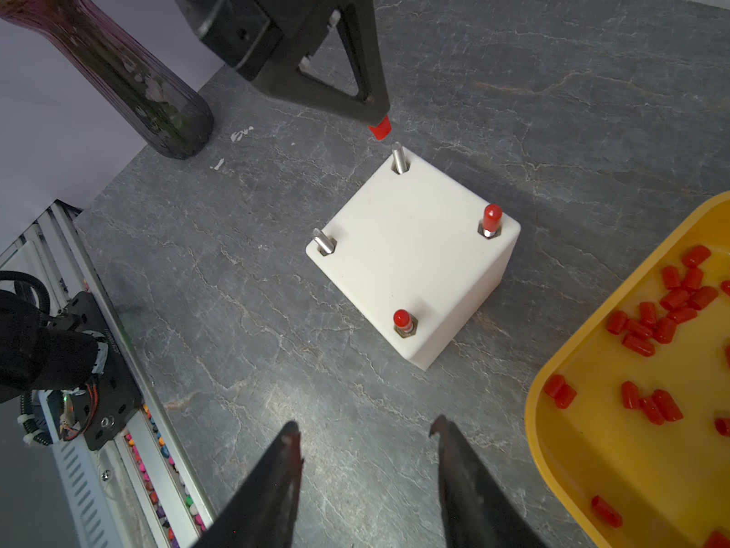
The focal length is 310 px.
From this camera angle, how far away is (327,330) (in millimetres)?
323

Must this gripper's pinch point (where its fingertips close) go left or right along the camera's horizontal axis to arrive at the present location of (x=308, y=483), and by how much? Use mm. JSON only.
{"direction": "left", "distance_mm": 52}

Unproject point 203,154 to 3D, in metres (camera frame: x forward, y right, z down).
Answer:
(0.463, -0.245, -0.170)

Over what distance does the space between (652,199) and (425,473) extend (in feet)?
1.003

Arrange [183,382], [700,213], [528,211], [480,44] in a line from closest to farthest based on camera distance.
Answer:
[700,213] → [528,211] → [183,382] → [480,44]

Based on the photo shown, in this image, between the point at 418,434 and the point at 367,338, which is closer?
the point at 418,434

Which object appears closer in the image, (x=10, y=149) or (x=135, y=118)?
(x=135, y=118)

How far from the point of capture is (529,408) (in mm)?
200

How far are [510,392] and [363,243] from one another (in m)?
0.174

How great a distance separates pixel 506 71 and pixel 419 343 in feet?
1.147

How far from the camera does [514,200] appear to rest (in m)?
0.313

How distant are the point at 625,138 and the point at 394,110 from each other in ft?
0.820

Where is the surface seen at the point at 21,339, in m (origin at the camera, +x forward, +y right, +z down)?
(0.298, -0.330, 0.058)

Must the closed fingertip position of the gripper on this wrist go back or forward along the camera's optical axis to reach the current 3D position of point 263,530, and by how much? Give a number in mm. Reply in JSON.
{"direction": "back", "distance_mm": 26}

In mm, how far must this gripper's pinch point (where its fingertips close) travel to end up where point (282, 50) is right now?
124

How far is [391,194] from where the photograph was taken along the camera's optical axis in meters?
0.224

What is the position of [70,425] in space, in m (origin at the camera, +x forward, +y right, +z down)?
(0.357, -0.337, 0.161)

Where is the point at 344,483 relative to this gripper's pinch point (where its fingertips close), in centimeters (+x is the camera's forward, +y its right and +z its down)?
(17.8, -1.9, 12.3)

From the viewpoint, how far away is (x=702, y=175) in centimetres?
27.3

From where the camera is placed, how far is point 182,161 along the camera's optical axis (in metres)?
0.472

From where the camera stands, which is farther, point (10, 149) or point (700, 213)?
point (10, 149)

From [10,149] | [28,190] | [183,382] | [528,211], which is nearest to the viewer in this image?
[528,211]

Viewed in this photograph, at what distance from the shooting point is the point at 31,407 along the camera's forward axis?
37.7cm

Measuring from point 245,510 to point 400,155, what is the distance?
0.205 m

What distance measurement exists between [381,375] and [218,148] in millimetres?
391

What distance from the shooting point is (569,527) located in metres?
0.227

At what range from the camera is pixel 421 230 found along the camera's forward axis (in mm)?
209
